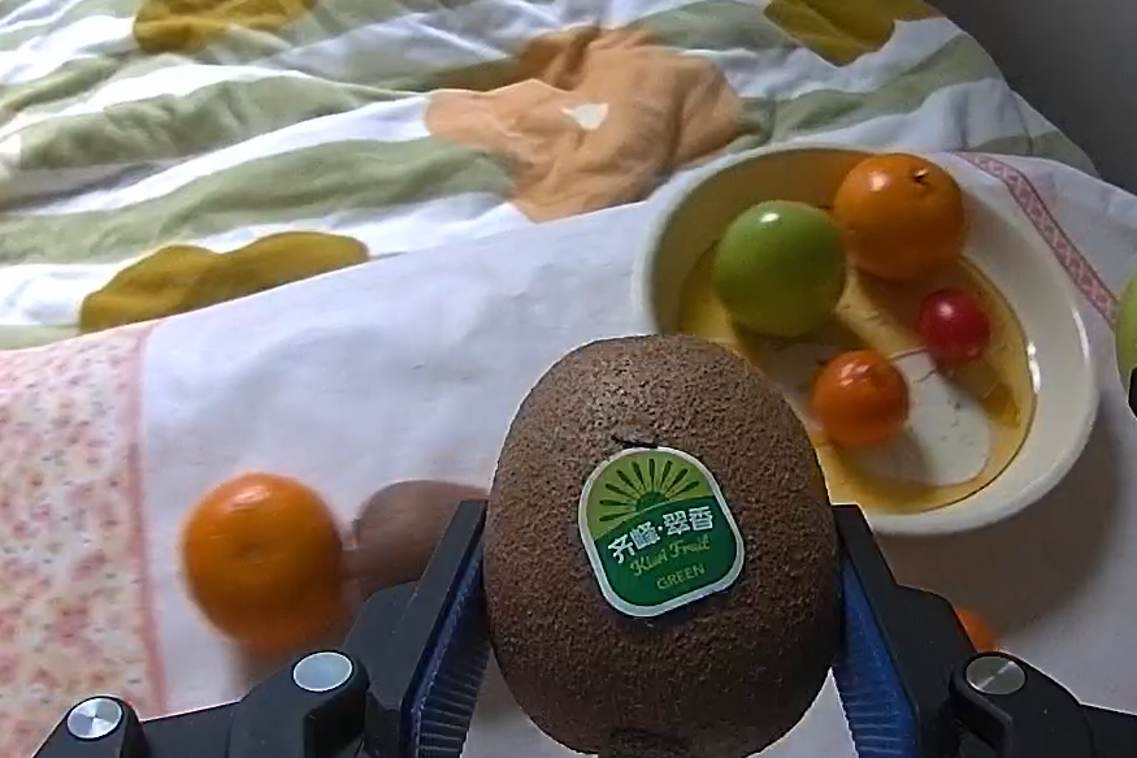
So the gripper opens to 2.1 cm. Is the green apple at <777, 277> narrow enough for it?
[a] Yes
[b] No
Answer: b
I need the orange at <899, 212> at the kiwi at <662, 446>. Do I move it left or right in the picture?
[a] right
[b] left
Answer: b
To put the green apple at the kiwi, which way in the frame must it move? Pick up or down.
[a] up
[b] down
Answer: b
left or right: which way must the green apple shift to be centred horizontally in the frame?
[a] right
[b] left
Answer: b
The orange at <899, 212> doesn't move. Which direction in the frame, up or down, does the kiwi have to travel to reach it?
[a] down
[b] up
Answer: b
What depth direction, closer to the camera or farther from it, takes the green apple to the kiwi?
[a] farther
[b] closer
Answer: b
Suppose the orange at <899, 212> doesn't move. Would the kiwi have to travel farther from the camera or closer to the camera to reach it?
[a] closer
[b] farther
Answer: b
